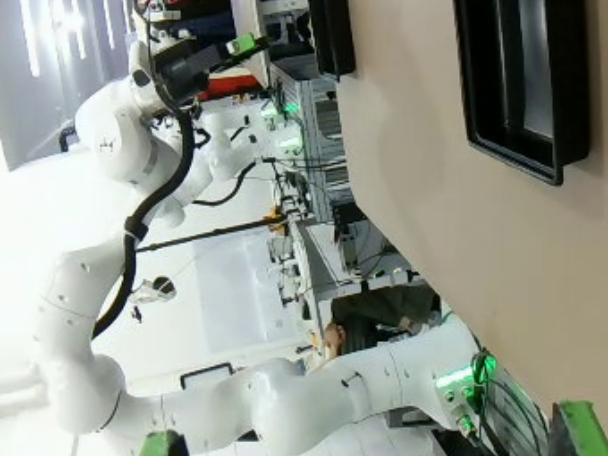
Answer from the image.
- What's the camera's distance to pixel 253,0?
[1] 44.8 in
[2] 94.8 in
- 2
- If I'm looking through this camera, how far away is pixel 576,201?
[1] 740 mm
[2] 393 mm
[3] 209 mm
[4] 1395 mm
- 2
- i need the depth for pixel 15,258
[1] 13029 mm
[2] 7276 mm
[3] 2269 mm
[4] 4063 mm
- 4
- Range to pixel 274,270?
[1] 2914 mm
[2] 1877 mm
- 1
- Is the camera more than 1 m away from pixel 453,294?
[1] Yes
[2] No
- 2
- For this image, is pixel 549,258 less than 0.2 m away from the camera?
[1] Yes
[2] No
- 2
